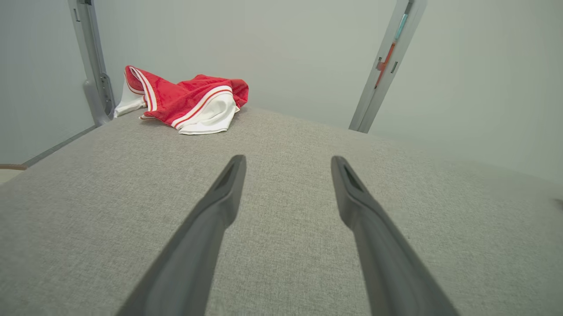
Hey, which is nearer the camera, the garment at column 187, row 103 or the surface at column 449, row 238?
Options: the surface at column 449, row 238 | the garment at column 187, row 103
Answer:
the surface at column 449, row 238
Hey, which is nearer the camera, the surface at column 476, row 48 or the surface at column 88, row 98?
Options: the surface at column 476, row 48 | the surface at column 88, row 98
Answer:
the surface at column 476, row 48
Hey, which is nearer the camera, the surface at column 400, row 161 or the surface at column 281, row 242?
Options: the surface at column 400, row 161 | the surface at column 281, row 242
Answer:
the surface at column 281, row 242
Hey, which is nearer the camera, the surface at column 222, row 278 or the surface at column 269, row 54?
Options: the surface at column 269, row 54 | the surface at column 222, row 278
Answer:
the surface at column 222, row 278
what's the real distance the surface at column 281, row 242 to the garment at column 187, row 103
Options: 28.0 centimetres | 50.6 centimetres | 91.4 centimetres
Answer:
28.0 centimetres
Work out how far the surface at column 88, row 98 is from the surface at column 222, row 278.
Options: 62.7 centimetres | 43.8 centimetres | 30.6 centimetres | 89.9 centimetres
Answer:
89.9 centimetres
